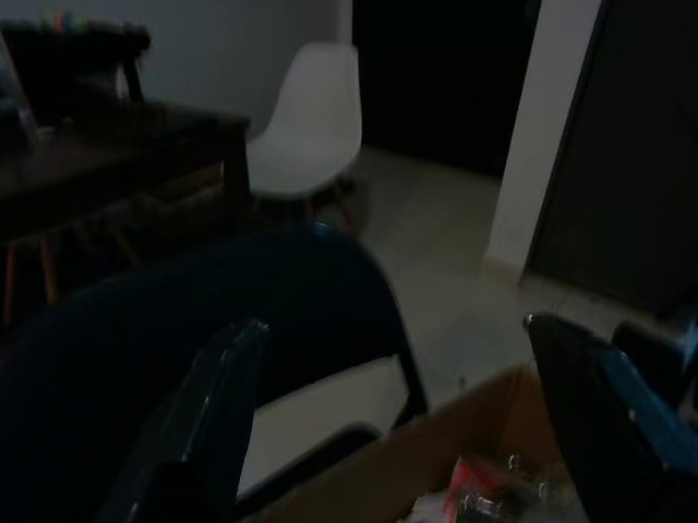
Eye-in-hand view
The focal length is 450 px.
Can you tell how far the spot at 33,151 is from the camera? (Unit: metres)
0.747
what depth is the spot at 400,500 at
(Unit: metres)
0.474
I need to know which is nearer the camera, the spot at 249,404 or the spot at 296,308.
spot at 249,404
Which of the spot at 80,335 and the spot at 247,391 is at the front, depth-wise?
spot at 247,391
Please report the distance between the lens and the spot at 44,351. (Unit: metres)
0.347
